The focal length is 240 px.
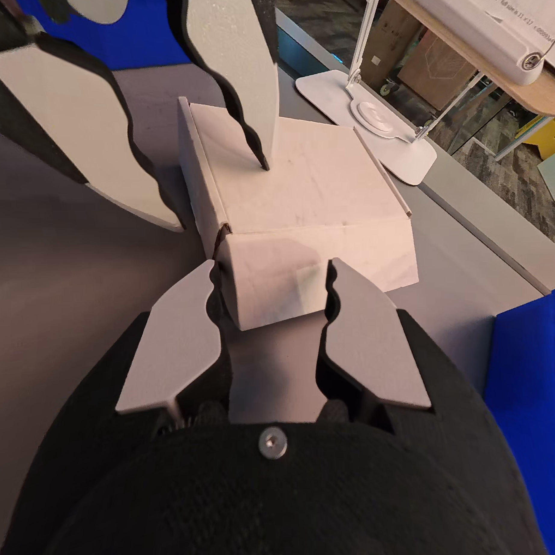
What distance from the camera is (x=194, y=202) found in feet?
0.555

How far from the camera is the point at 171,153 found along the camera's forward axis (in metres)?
0.201

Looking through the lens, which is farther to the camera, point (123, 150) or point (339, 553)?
point (123, 150)

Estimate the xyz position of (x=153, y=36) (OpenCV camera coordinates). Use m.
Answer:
(-0.115, -0.222, 0.219)

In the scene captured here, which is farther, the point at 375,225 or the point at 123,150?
the point at 375,225

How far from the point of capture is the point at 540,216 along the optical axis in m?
2.545

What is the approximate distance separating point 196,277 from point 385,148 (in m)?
0.351

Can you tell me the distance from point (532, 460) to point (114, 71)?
0.433m

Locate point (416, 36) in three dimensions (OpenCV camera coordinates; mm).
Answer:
(1332, -2311, 2295)

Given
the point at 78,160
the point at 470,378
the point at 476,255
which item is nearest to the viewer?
the point at 78,160

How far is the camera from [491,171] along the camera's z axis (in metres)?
2.651

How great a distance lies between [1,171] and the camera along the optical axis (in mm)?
146

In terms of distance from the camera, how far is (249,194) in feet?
0.461

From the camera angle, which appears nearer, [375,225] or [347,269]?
[347,269]

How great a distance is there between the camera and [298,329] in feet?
0.566

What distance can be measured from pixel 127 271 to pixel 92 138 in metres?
0.080

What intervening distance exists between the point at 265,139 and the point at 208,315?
0.097 meters

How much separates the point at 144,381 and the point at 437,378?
0.265 ft

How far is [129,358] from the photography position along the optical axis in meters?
0.073

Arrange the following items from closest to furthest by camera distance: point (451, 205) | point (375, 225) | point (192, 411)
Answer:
point (192, 411) < point (375, 225) < point (451, 205)

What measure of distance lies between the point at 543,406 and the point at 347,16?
5.253 metres

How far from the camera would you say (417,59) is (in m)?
2.175

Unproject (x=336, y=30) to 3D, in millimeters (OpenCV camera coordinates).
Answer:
(744, -3164, 3050)
